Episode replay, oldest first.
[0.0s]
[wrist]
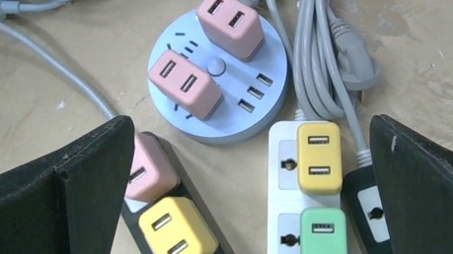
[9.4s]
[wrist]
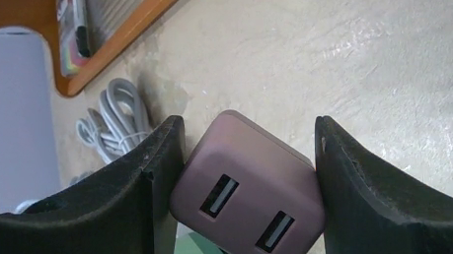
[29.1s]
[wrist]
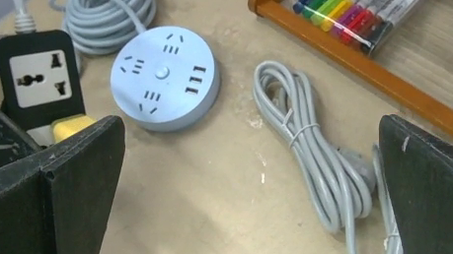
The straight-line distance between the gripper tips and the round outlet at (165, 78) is 11.6 inches.
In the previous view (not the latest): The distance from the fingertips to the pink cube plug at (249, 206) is 1.5 inches.
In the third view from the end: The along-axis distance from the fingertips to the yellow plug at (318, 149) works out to 1.7 inches.
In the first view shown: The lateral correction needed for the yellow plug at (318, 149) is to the right.
